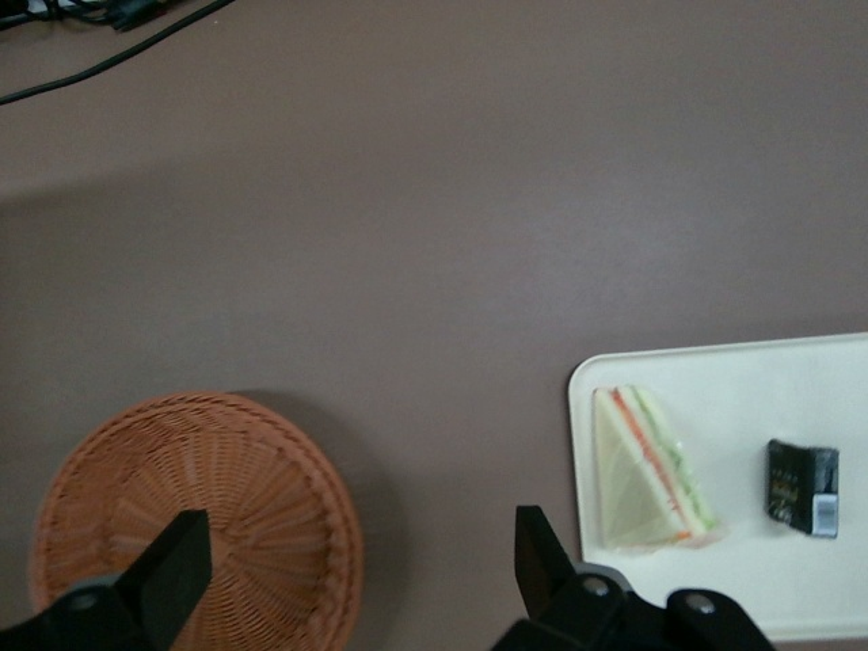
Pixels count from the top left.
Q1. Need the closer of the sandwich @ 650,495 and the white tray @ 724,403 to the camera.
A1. the sandwich

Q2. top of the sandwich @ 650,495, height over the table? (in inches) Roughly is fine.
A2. 4in

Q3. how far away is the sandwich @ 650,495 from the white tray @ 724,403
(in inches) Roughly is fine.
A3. 6in

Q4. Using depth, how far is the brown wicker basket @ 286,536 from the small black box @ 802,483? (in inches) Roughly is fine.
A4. 18in

